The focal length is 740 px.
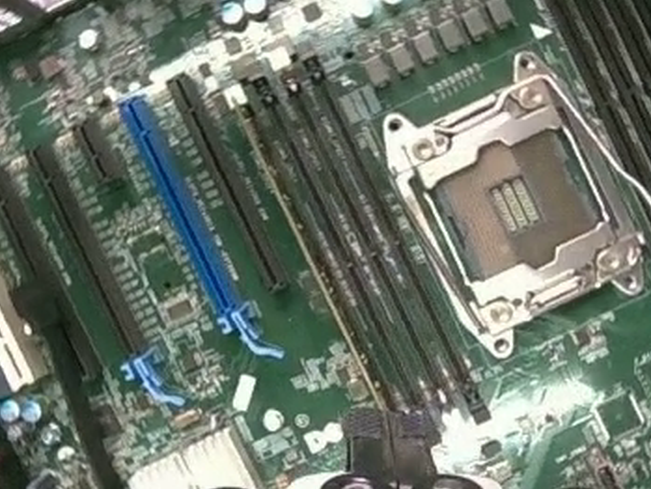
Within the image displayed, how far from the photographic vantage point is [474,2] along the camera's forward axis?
0.919ft

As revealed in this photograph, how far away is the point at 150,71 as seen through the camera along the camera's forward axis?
28.9 cm

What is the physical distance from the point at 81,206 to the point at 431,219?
13.9cm

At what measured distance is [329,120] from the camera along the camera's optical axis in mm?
286

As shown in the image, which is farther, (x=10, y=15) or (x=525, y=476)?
(x=525, y=476)

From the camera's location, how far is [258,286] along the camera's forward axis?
292 millimetres

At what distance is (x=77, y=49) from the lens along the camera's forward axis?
11.44 inches

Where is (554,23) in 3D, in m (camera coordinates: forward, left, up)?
(0.280, -0.090, 0.086)

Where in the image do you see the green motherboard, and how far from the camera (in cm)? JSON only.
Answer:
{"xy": [181, 277], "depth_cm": 29.3}

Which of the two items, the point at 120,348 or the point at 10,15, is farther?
the point at 120,348

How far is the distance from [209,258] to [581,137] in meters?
0.151

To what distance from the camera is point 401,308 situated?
11.21 inches

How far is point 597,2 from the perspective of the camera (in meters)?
0.278

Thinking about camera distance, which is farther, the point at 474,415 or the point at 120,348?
the point at 120,348

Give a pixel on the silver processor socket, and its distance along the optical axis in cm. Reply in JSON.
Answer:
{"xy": [510, 213], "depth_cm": 28.4}

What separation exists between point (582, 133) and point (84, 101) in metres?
0.196

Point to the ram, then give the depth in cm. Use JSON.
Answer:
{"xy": [316, 243], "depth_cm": 28.8}

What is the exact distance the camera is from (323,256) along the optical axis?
288 mm

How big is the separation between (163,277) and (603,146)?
0.176m

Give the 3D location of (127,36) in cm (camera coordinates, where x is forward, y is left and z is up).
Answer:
(28.9, 7.8, 8.2)
